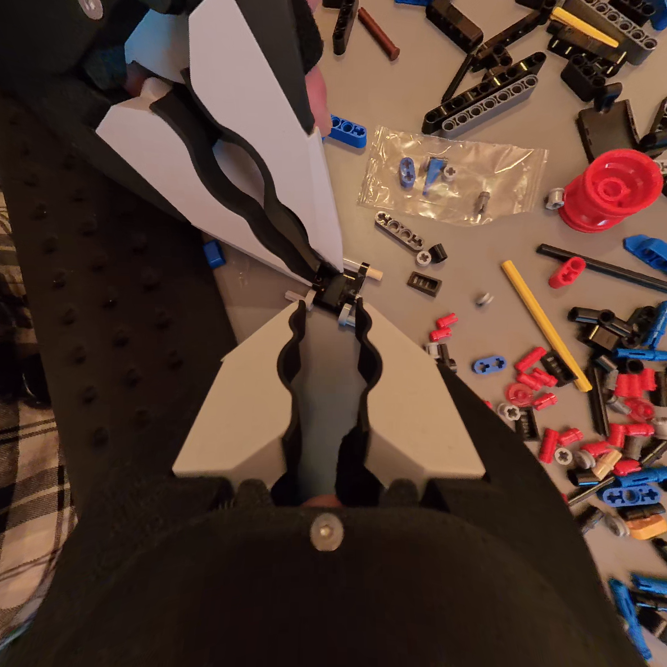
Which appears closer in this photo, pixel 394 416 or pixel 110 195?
pixel 394 416

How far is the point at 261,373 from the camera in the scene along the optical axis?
88mm

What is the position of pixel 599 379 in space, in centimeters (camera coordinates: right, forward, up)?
(12.5, 13.8, -2.2)

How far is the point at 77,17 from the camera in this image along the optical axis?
3.08 inches

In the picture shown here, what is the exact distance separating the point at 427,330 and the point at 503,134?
118mm

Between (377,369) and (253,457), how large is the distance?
0.156ft

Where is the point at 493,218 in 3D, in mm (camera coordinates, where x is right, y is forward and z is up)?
(85, 154, 61)

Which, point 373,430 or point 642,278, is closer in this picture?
point 373,430

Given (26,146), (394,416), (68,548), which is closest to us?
(68,548)

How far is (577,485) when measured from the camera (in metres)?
0.132

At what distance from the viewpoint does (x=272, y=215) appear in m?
0.157

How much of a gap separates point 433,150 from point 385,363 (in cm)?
13.7

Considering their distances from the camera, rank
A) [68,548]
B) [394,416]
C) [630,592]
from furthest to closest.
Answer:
[630,592], [394,416], [68,548]

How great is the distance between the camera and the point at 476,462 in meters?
0.065

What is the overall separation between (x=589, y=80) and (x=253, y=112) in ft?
0.587

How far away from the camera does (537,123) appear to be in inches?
6.29

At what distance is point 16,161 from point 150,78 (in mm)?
129

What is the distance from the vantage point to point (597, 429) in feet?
0.449

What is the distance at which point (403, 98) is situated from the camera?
170 mm

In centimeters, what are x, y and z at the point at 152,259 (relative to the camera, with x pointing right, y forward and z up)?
(-9.5, 15.0, 3.8)

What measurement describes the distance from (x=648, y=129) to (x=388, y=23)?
0.517 feet

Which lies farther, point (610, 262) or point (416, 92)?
point (416, 92)

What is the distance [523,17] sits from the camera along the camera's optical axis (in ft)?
0.551
